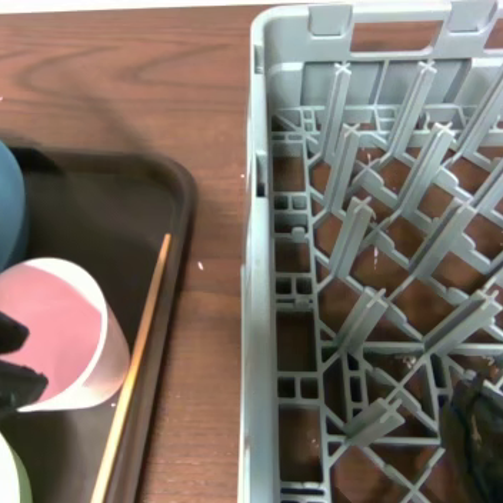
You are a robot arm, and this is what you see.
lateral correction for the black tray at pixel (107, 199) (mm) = 83 to the left
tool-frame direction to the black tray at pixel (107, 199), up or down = down
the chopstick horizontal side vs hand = left
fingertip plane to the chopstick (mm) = 115
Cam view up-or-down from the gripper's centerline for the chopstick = down
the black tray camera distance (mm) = 370
